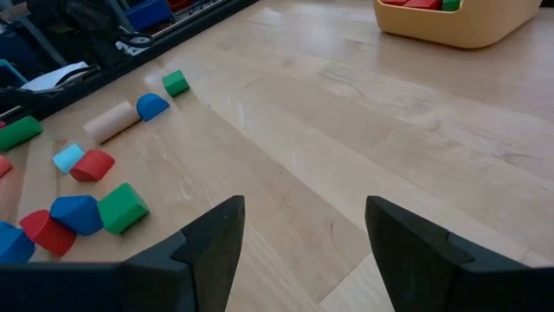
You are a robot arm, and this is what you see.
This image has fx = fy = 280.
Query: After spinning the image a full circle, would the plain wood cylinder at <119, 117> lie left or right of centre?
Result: Left
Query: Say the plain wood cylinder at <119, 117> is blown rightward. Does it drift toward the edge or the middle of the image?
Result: The middle
